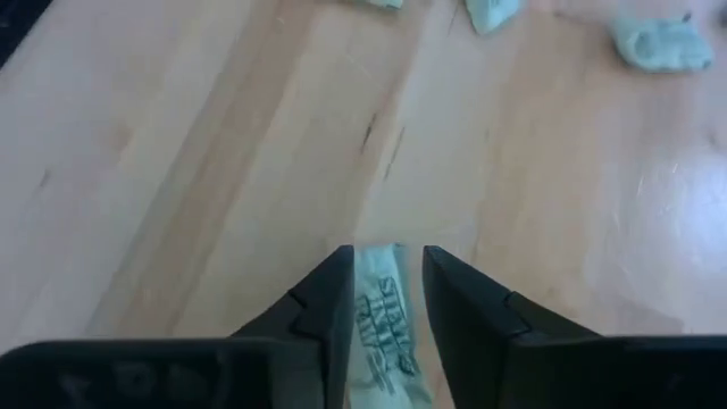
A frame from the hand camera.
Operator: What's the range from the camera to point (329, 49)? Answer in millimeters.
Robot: 154 millimeters
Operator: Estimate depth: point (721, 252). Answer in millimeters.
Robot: 153 millimeters
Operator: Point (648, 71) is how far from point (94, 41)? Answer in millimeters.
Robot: 242 millimeters
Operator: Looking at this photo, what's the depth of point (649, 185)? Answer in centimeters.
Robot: 15.7 centimeters
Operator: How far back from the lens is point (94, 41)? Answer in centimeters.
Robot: 14.2 centimeters
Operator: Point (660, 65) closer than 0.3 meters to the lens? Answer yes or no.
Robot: yes
